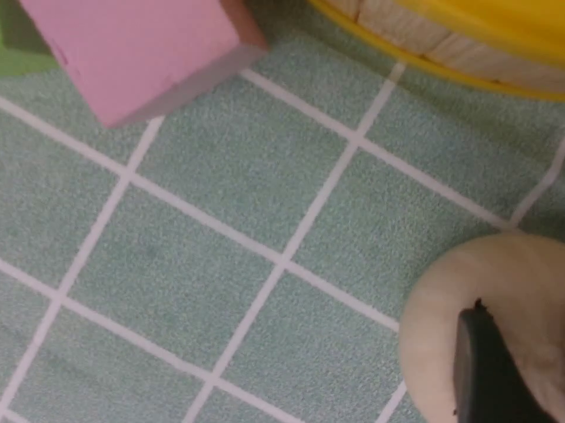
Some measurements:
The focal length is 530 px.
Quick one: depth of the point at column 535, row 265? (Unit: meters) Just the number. 0.121
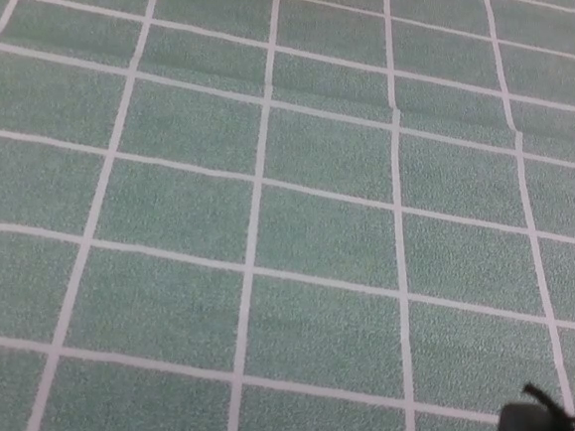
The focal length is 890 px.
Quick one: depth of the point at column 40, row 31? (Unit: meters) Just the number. 0.329
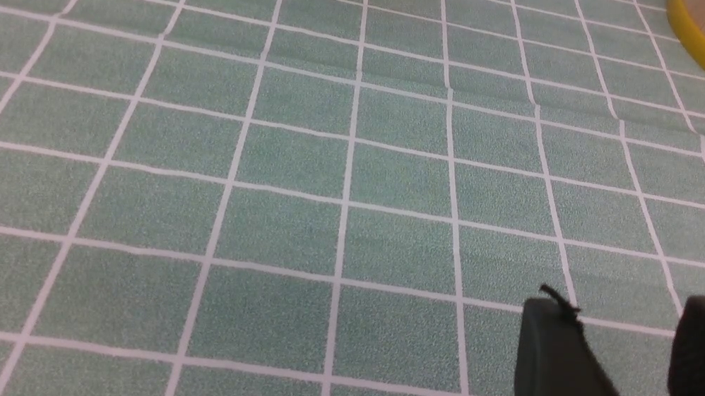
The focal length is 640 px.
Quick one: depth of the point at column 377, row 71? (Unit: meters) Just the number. 0.337
